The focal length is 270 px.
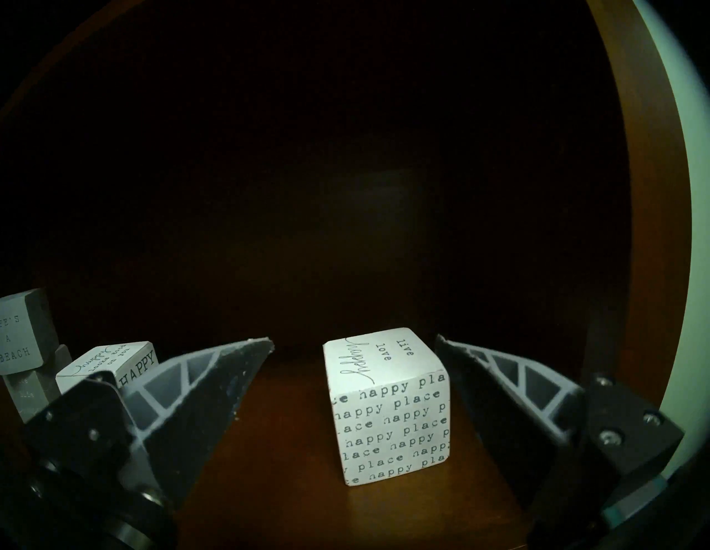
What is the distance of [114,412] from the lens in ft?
0.15

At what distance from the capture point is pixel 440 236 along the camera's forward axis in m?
0.36

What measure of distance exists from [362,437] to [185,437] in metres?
0.12

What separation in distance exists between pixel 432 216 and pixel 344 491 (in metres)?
0.31

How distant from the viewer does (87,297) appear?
421 millimetres

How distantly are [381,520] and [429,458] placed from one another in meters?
0.05

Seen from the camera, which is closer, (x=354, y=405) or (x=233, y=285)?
(x=354, y=405)

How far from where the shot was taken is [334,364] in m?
0.18

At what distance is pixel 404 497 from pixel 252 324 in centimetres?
31.5

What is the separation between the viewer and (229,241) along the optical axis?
1.252ft

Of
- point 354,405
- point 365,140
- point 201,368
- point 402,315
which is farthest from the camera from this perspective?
point 402,315

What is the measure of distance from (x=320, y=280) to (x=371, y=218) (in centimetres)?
11.2

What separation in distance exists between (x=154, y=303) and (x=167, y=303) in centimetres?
2.6

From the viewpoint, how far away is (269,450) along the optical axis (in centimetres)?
20.4

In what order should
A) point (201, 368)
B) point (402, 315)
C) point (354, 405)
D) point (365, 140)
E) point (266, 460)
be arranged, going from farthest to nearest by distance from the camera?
point (402, 315)
point (365, 140)
point (266, 460)
point (354, 405)
point (201, 368)

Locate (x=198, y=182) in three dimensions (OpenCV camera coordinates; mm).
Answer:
(-221, -127, 370)

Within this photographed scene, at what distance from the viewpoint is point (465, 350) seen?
0.09m

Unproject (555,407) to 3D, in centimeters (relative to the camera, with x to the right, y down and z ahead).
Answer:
(5.0, 3.4, 5.7)

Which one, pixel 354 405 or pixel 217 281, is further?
pixel 217 281

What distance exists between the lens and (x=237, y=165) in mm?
363

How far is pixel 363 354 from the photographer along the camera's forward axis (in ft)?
0.63

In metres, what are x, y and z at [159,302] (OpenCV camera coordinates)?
(-0.312, 0.053, 0.408)

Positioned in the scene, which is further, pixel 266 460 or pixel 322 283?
pixel 322 283
